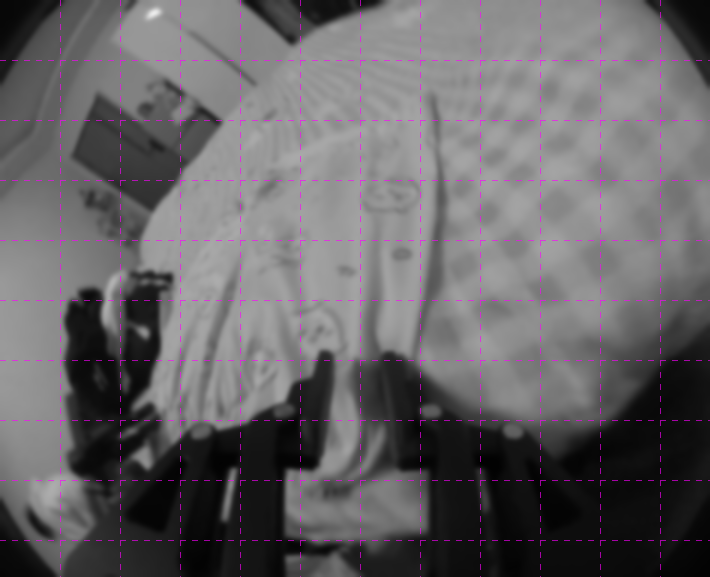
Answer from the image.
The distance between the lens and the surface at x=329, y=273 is 17.2 centimeters.
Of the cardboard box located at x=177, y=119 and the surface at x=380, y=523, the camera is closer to the surface at x=380, y=523.
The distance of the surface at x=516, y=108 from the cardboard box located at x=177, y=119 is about 228.7 centimeters.
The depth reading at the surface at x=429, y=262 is 13.6 centimeters.
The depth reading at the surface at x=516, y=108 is 11.0 centimeters.
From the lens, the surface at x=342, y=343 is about 14.4 centimeters away.
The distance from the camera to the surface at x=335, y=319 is 15.3 centimeters.
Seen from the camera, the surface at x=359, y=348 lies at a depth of 13.7 centimeters.
